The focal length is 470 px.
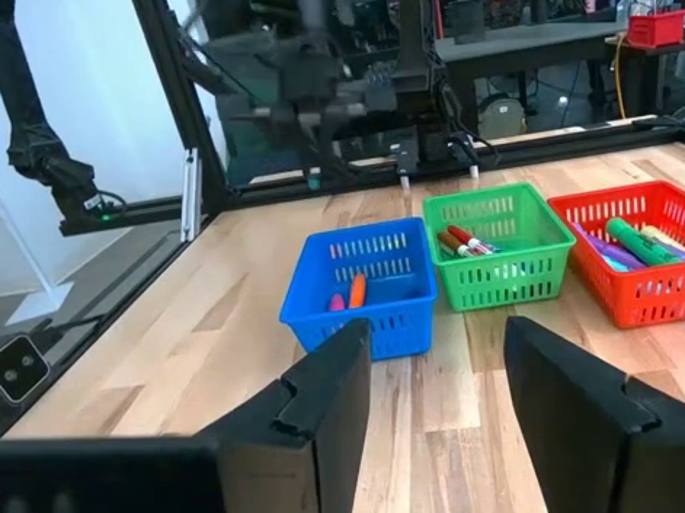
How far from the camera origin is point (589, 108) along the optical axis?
230.1cm

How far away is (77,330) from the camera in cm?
50.3

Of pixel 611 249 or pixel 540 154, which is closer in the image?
pixel 611 249

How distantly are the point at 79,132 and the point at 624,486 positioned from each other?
2898mm

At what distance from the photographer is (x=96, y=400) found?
401 millimetres

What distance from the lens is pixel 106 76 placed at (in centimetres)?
267.9

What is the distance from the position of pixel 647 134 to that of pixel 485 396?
57.8cm

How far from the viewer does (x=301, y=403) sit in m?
0.068

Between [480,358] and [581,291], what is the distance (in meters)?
0.117

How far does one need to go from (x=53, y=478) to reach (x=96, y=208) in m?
0.909

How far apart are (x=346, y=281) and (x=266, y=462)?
0.423 metres

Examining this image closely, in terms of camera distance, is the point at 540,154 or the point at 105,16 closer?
the point at 540,154

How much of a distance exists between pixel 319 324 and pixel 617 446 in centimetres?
27.6

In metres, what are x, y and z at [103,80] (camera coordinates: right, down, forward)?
(-1.264, -0.941, 2.660)

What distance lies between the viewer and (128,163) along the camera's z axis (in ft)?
9.138

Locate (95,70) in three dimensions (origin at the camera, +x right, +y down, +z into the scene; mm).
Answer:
(-1284, -976, 2610)

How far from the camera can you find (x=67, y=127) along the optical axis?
8.136 ft

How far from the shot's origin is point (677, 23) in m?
1.640

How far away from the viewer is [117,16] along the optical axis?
2730 mm

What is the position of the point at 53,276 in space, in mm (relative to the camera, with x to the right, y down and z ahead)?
(-1400, 99, 2457)

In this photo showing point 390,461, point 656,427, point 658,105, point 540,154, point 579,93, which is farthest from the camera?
point 579,93

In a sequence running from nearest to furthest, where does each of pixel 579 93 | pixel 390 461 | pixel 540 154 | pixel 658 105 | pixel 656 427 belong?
1. pixel 656 427
2. pixel 390 461
3. pixel 540 154
4. pixel 658 105
5. pixel 579 93
